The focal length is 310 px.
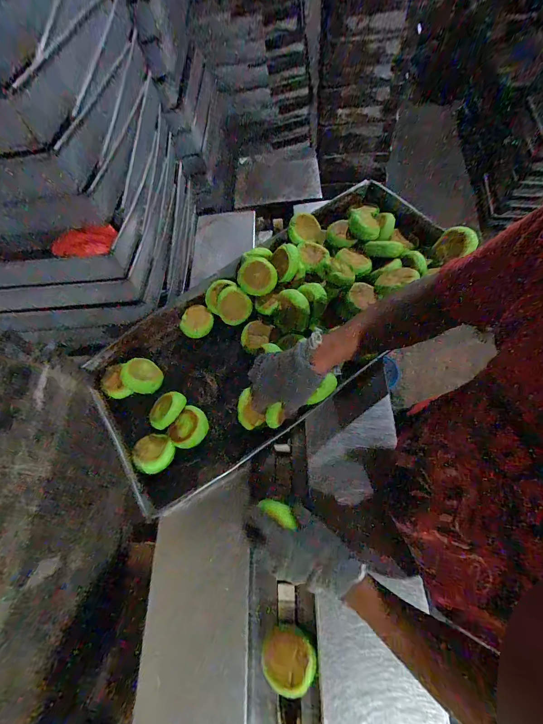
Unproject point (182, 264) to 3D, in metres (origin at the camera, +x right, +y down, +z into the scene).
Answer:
(-0.224, -0.247, 0.771)

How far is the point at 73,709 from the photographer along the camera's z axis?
0.924m

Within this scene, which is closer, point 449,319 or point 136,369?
point 449,319

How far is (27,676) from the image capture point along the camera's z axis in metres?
0.836

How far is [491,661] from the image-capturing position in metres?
0.341

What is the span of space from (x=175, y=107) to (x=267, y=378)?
81.2cm

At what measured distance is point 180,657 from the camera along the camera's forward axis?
0.478 meters

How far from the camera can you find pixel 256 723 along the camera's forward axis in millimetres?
459

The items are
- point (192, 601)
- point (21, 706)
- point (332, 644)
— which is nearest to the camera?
point (332, 644)

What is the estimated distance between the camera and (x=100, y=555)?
1.044 meters

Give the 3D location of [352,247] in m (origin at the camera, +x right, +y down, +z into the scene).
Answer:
(0.184, -0.260, 0.692)

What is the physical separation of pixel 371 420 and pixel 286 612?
34.8 cm

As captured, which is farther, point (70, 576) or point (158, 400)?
point (70, 576)

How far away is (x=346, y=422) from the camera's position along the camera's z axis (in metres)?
0.587

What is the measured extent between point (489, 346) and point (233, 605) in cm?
60.2

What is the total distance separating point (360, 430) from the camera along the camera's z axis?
1.897ft

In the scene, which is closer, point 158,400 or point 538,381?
point 538,381

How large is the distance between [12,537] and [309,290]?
1.004m

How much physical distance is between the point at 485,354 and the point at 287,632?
1.785ft

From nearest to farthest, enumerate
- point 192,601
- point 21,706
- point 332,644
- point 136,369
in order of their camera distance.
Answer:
1. point 332,644
2. point 192,601
3. point 136,369
4. point 21,706

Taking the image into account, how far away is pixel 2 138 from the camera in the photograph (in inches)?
17.41

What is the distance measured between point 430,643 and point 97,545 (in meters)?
1.067

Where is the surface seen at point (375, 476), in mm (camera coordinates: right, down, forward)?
(181, 200, 530)
